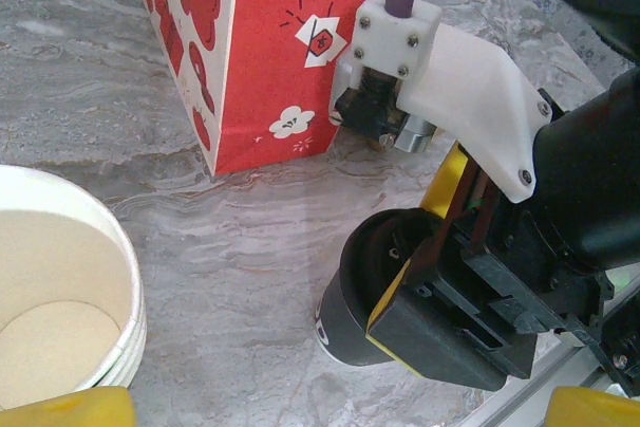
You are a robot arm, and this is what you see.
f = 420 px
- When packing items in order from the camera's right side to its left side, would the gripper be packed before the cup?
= yes
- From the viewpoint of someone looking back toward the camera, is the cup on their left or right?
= right
